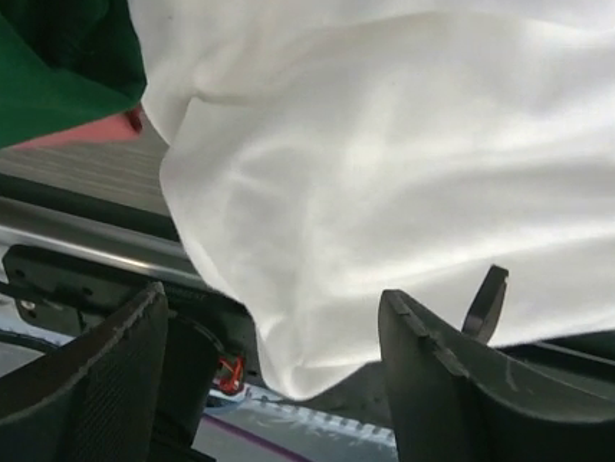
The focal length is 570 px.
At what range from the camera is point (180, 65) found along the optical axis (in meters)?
0.175

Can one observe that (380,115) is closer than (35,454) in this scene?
No

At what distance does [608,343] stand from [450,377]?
0.238 meters

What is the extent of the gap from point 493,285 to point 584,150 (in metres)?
0.053

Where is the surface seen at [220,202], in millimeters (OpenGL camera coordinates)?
(-28, 9, -180)

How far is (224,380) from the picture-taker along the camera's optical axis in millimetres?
352

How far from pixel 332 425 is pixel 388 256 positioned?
0.722 feet

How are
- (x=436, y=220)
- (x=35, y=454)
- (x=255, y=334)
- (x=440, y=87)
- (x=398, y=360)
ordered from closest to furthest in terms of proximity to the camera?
1. (x=35, y=454)
2. (x=398, y=360)
3. (x=440, y=87)
4. (x=436, y=220)
5. (x=255, y=334)

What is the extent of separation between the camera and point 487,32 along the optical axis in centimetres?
15.5

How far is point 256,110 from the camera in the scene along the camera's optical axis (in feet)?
0.584

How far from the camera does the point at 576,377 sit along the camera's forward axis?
303mm

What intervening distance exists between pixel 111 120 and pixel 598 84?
0.522ft

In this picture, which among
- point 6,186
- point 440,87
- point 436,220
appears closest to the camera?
point 440,87

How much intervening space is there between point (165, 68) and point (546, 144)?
0.122 m

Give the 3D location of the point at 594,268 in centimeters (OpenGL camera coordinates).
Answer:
(10.1, -1.3, -20.1)

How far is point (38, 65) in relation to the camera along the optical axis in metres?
0.133

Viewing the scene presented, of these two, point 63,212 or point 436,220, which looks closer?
point 436,220

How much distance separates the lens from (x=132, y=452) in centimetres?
11.2

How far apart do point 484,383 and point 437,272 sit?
0.121 meters

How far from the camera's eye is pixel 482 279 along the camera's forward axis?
0.203 meters

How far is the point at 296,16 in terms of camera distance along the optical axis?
0.155 meters

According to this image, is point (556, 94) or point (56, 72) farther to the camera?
point (556, 94)

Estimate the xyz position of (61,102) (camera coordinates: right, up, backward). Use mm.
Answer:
(-64, 33, -145)
